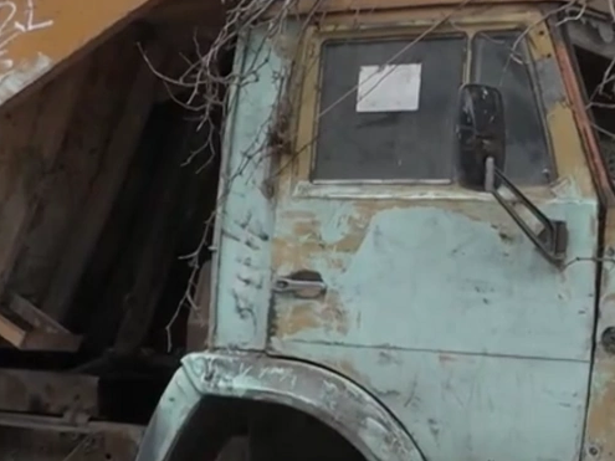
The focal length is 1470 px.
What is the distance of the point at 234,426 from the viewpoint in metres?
4.67

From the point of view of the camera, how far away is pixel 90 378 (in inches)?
216

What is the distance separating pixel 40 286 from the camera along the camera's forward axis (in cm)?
562

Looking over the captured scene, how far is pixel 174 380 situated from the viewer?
4563 millimetres

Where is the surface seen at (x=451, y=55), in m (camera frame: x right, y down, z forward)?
(0.42, -0.51, 4.32)

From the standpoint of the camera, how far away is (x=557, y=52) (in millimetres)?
4222

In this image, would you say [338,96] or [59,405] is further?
[59,405]

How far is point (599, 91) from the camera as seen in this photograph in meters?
4.46

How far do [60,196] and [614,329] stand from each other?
2.32 m

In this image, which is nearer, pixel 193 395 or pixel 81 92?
pixel 193 395

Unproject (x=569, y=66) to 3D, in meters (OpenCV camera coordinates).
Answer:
(0.74, -0.47, 4.23)

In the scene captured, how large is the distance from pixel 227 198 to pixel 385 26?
0.72m

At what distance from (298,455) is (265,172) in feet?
2.92

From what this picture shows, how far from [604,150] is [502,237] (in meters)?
0.39

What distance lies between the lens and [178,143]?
564 centimetres

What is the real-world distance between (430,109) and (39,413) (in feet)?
6.89

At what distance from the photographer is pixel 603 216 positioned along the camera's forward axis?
13.3 ft

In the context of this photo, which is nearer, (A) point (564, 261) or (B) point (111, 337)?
(A) point (564, 261)

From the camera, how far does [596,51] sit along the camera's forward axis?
4481mm

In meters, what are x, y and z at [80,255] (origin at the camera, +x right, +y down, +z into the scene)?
(-0.88, 0.10, 5.66)

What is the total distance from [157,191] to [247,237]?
51.1 inches
